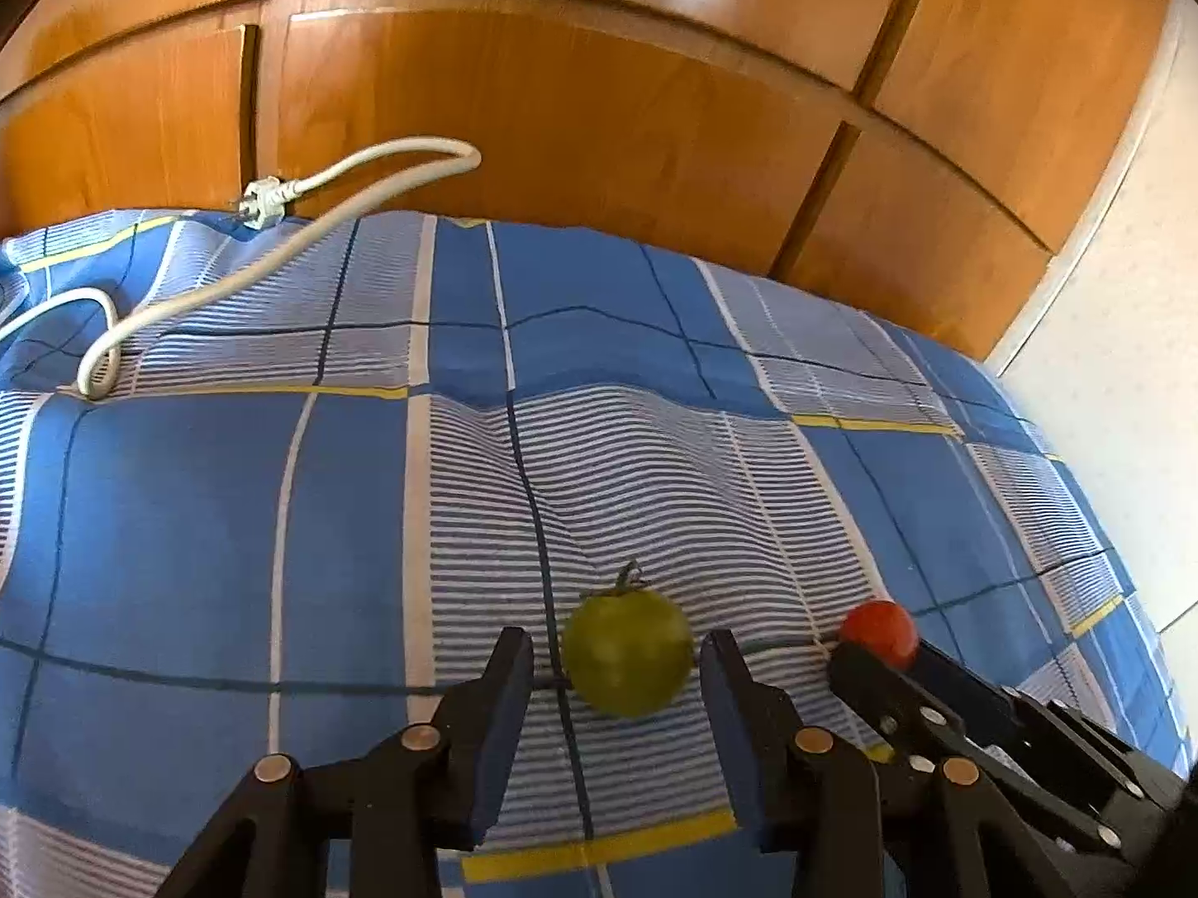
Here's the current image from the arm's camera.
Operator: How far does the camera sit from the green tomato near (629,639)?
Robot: 11.5 cm.
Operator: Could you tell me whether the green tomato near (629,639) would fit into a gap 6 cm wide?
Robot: Yes.
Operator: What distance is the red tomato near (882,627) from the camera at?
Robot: 14.6 cm.
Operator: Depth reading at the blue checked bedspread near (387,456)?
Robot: 14.7 cm.
